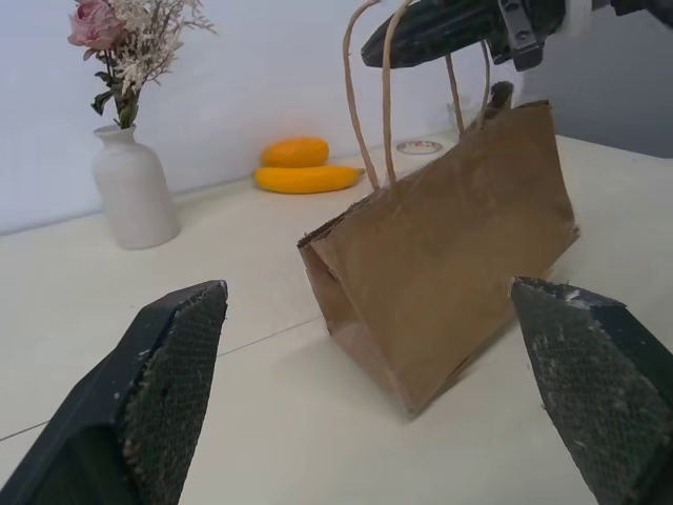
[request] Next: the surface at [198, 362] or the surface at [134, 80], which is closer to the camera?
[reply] surface at [198, 362]
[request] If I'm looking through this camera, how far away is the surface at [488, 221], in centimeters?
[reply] 29.2
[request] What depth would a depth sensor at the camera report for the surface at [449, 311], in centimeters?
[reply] 27.4
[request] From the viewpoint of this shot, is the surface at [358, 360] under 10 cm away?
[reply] nope
